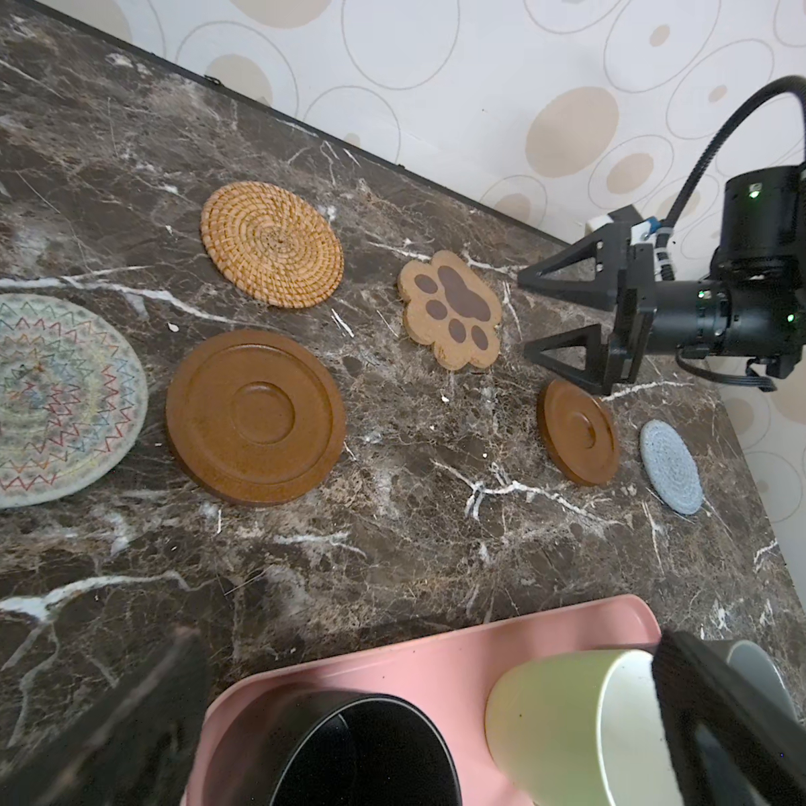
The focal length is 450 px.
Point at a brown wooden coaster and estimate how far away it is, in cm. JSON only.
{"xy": [252, 407], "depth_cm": 28.7}
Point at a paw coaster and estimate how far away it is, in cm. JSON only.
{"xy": [453, 306], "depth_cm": 43.0}
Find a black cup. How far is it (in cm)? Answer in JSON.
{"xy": [341, 757], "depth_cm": 24.2}
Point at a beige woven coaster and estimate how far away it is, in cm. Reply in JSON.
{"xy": [274, 250], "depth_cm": 34.4}
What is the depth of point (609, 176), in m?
0.58
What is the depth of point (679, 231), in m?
0.68
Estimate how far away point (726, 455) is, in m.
0.64
